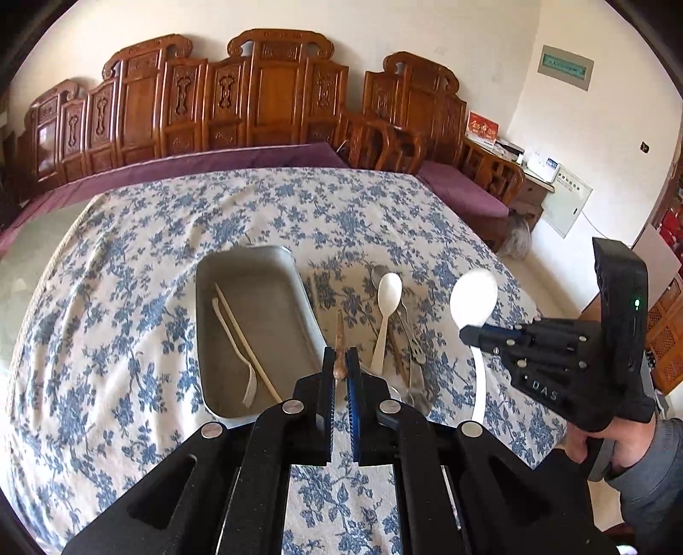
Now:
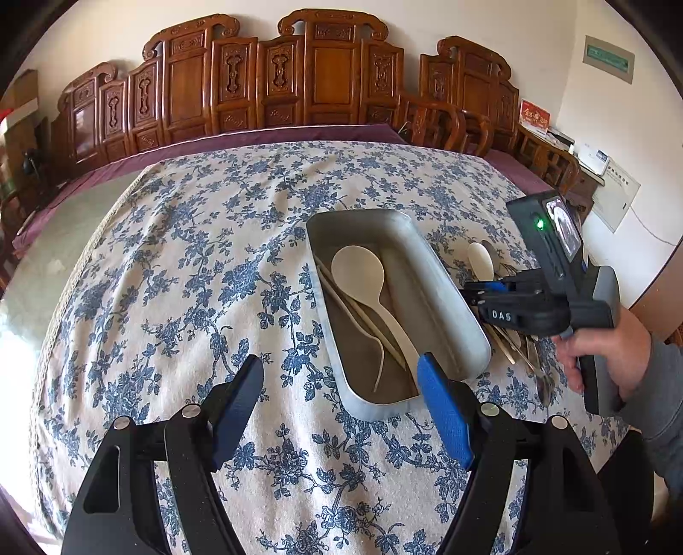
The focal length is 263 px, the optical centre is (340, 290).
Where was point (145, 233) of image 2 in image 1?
[87, 268]
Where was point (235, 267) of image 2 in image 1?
[151, 301]
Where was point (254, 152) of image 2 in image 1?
[184, 184]
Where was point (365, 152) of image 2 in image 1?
[285, 179]
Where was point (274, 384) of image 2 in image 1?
[171, 399]
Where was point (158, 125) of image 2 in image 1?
[112, 147]
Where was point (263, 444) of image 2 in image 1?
[161, 445]
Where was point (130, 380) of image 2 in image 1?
[75, 394]
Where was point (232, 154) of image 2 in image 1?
[166, 186]
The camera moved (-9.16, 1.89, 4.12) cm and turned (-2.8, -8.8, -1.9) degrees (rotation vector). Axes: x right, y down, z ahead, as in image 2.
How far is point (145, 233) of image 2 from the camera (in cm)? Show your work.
Match in image 1: (87, 268)
Lens distortion: too large to triangulate
Depth ~ 31.6 cm
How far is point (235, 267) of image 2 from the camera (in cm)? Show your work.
Match in image 1: (151, 301)
Lens distortion: too large to triangulate
Depth ~ 29.3 cm
